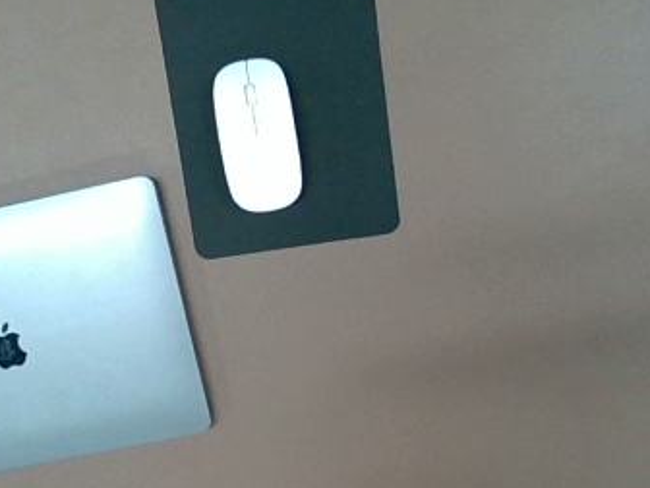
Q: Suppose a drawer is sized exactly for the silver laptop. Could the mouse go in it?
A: yes
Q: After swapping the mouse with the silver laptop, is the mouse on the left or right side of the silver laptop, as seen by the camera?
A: left
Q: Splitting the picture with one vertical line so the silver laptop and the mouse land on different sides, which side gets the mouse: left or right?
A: right
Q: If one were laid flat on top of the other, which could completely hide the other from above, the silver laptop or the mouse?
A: the silver laptop
